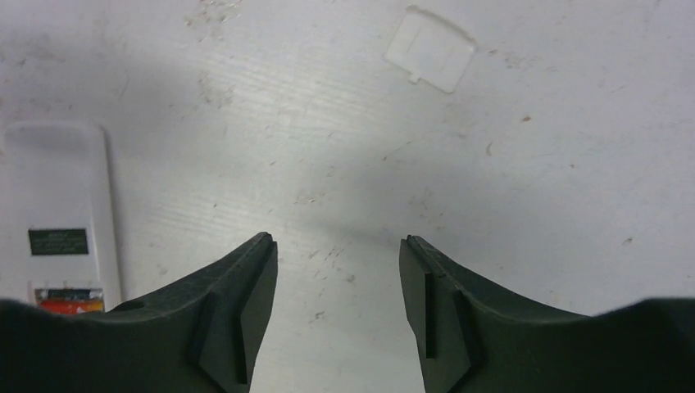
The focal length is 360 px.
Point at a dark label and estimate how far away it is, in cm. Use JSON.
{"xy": [52, 241], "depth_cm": 21.7}
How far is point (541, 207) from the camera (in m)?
0.229
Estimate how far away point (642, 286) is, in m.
0.235
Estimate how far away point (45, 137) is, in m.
0.209
